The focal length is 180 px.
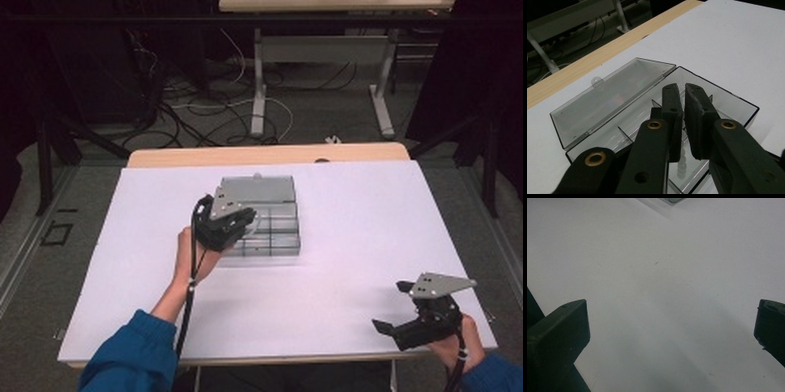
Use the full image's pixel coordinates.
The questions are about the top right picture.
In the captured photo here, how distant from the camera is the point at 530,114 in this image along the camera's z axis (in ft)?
1.009

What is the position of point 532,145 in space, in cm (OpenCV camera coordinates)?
(-17.6, 7.0, 26.3)

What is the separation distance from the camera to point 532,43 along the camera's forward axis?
1363mm

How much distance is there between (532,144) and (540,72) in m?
1.580

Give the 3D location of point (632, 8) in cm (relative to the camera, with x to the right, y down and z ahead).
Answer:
(-29.6, -111.6, 223.2)

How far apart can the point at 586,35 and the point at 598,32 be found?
12.1 centimetres

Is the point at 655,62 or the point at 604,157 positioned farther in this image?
the point at 655,62

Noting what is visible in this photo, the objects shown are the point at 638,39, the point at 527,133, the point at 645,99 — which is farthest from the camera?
the point at 638,39

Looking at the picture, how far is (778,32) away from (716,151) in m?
0.385

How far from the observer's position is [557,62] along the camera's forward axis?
5.410ft

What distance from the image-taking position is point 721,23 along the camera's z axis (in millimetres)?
402

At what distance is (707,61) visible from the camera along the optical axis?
31.7 cm

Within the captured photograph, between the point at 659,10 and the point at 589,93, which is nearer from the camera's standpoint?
the point at 589,93

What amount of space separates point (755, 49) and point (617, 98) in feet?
0.886

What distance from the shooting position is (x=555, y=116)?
0.287 metres

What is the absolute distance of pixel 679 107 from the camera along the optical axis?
8.8 centimetres

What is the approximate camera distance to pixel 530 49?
5.508ft
